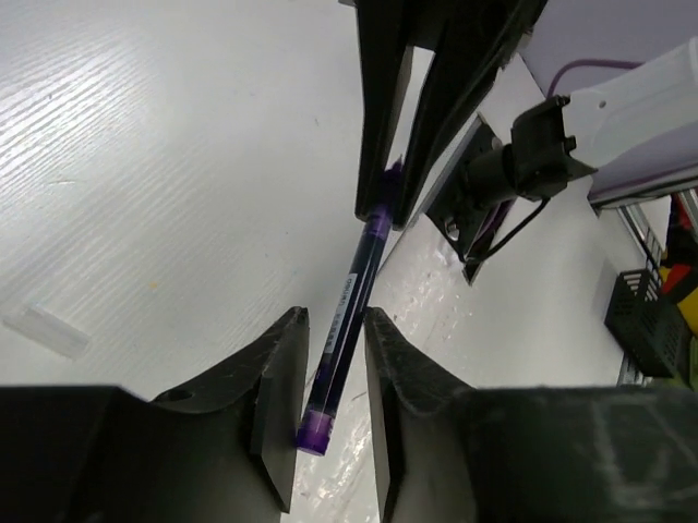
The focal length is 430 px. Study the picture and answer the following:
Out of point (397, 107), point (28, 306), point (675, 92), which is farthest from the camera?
point (675, 92)

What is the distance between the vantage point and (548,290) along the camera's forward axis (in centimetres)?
61.8

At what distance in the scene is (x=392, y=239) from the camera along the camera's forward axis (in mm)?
438

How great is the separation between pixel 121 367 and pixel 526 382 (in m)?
0.470

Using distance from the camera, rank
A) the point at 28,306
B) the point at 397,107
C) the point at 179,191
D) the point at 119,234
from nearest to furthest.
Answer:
the point at 397,107 < the point at 28,306 < the point at 119,234 < the point at 179,191

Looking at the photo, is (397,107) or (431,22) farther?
(397,107)

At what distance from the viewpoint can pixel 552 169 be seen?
0.420 metres

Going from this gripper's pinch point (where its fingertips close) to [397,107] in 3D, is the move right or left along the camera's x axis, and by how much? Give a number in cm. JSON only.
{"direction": "right", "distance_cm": 2.1}

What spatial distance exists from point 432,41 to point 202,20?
0.951 ft

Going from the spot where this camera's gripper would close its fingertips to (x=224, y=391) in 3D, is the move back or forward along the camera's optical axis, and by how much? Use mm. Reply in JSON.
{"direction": "back", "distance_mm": 75}

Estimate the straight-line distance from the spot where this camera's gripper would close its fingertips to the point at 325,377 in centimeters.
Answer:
2.7

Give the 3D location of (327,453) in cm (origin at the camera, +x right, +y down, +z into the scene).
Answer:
(-2.0, 15.4, 35.1)

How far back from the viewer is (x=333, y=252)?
389 millimetres

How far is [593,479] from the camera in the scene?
0.097ft

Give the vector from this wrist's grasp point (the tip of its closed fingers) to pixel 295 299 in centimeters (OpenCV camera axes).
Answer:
(-4.2, 1.0, 20.7)

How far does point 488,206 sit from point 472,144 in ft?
0.294

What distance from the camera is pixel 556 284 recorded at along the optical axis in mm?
637

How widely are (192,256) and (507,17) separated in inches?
10.05

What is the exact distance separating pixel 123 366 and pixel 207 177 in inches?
5.81

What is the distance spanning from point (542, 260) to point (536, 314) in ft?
0.281

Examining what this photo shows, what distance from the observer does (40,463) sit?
0.031 m

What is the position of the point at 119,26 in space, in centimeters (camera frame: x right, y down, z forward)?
(-16.7, -17.3, 30.2)

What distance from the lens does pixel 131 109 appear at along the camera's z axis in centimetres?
29.8

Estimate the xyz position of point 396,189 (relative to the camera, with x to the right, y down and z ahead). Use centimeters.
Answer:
(1.6, -2.9, 15.8)

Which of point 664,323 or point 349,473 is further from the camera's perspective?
point 664,323

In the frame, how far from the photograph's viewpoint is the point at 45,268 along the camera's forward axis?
0.252m

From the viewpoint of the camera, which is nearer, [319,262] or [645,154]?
[319,262]
